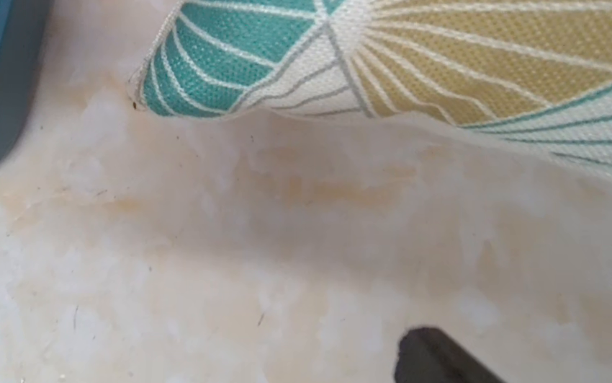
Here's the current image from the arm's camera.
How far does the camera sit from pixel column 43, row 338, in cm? roughly 21 centimeters
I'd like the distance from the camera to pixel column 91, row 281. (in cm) roughly 21 centimeters
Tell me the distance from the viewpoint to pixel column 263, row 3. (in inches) roughly 5 inches
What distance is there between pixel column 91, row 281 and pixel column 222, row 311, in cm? roughly 6 centimeters
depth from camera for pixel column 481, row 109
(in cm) roughly 17 centimeters
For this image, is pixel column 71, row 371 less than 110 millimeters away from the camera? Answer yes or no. no
